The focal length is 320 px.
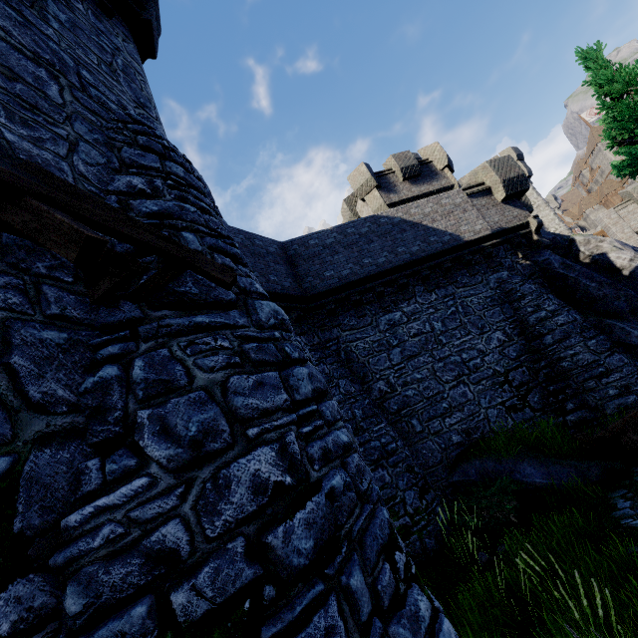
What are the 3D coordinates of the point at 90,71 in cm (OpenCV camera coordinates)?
(-377, -409, 526)

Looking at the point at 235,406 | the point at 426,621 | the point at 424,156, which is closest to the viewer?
the point at 235,406

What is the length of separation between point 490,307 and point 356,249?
5.62m

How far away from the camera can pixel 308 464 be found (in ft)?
10.0

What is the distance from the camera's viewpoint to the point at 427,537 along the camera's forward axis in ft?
25.0

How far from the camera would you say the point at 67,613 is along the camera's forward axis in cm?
186

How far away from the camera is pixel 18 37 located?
4148 millimetres

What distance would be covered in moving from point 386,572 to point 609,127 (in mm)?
14441

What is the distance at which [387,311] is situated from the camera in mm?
11906

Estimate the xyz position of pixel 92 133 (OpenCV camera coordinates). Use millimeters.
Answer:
(-3180, -2607, 4473)

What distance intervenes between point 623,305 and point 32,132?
1579 cm

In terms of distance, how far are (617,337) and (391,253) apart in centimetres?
791

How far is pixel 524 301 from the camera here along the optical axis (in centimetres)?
1197

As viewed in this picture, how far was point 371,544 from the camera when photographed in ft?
10.5

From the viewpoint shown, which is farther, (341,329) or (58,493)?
(341,329)

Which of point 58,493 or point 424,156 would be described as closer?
point 58,493

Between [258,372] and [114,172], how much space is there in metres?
3.60

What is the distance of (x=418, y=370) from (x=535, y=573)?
6.39m

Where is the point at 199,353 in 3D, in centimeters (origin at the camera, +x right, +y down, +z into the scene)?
(-116, 33, 310)

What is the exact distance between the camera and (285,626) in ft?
7.09

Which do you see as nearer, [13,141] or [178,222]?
[13,141]

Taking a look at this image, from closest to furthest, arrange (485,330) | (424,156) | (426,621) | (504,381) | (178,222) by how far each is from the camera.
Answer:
(426,621) < (178,222) < (504,381) < (485,330) < (424,156)

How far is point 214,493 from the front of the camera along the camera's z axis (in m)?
2.39
